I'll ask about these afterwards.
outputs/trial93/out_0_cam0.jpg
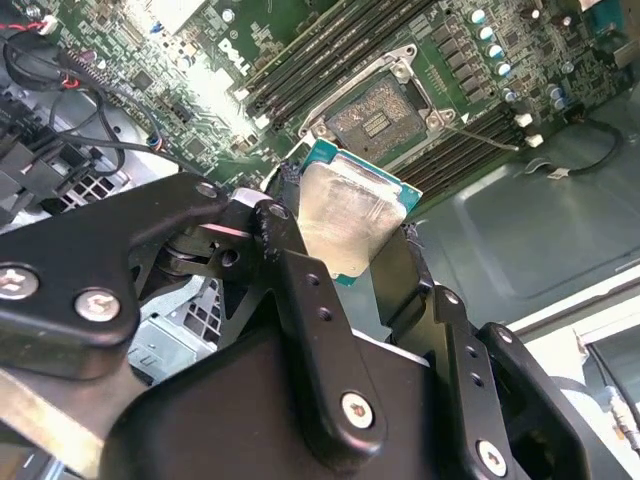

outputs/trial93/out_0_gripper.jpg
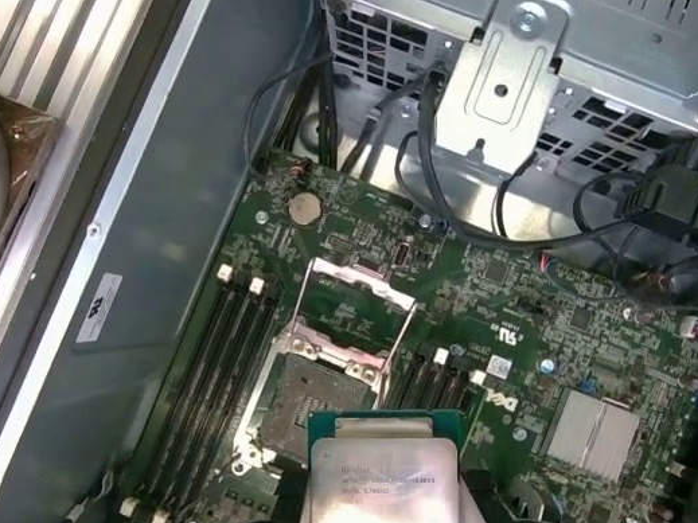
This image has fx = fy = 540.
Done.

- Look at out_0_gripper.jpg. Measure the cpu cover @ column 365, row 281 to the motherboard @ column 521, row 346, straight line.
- Close to 0.102 m.
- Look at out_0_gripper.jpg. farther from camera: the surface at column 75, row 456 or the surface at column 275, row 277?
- The surface at column 275, row 277.
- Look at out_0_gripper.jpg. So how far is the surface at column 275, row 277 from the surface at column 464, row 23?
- About 0.174 m, straight-line.
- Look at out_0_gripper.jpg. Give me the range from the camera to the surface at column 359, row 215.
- Maybe 0.331 m.
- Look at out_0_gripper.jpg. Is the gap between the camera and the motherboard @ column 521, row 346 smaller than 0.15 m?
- no
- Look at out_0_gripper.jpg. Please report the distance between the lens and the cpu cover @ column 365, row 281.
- Around 0.327 m.
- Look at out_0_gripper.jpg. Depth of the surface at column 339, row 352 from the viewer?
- Its depth is about 0.313 m.
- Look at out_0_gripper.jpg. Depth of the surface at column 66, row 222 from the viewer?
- Roughly 0.182 m from the viewpoint.
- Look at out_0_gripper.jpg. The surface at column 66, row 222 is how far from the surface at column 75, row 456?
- Close to 0.136 m.
